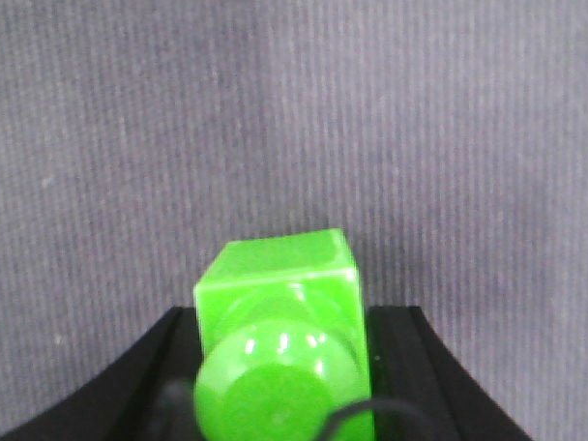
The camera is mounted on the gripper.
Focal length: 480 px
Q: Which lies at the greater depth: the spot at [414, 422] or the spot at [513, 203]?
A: the spot at [513, 203]
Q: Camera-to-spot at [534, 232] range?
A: about 4.9 in
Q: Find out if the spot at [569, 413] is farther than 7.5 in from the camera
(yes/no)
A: no
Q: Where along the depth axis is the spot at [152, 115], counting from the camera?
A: about 4.8 in
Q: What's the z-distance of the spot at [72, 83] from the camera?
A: about 4.7 in
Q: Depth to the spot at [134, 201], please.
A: about 4.9 in
